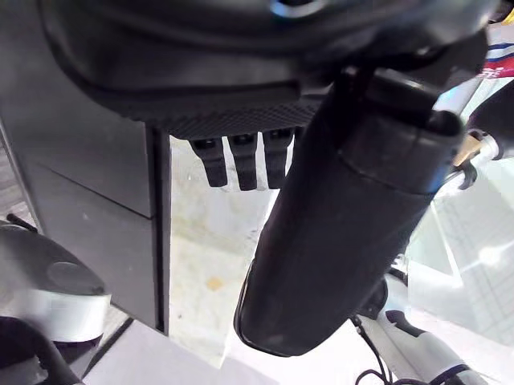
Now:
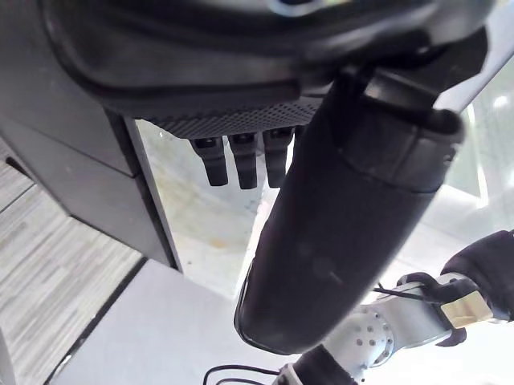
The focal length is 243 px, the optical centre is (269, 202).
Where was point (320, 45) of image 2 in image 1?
on the gripper
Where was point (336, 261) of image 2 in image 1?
on the gripper
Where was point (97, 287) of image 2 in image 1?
hidden
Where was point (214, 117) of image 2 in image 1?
on the gripper
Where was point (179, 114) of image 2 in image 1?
on the gripper
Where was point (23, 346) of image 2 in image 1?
out of view
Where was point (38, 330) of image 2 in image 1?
out of view
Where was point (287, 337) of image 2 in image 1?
on the gripper
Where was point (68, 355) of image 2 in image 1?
out of view
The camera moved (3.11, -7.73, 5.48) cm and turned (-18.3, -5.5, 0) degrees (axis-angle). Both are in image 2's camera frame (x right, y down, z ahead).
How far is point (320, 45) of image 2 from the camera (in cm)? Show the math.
Same point in image 1: it moves with the camera, so can't triangulate
Depth ≈ 4.4 cm
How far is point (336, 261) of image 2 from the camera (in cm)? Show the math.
Same point in image 1: it moves with the camera, so can't triangulate
Depth ≈ 6.0 cm
